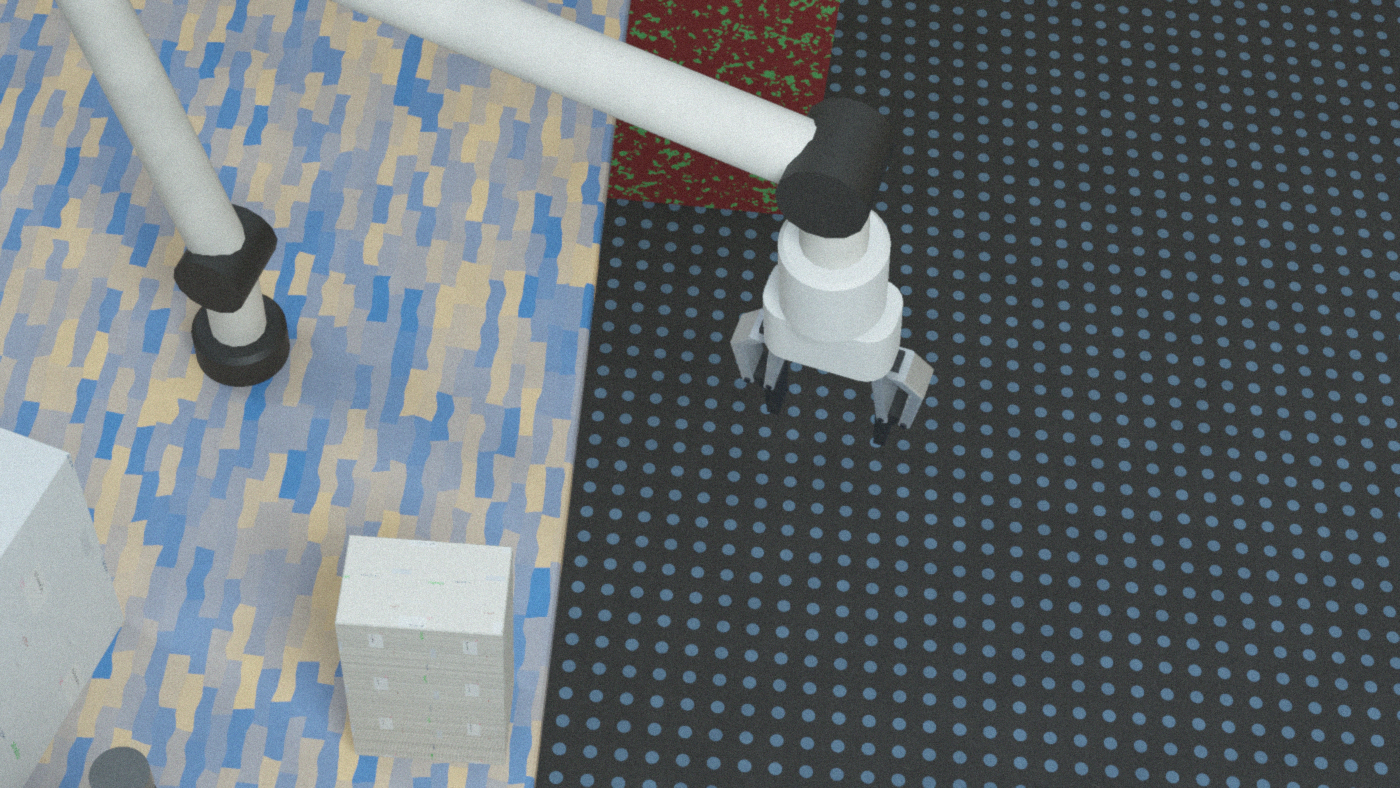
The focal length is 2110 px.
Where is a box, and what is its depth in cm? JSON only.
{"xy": [427, 648], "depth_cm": 126.7}
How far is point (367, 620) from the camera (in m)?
1.248
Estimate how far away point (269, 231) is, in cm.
148.1
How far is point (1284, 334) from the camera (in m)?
2.481
